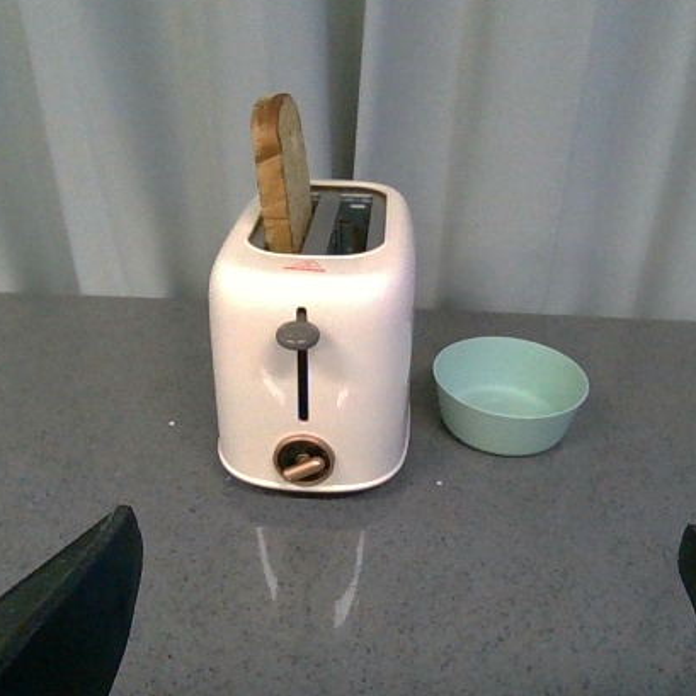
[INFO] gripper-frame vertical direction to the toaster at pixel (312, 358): down
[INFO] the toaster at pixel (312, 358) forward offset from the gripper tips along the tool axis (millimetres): 274
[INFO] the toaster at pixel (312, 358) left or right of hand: left
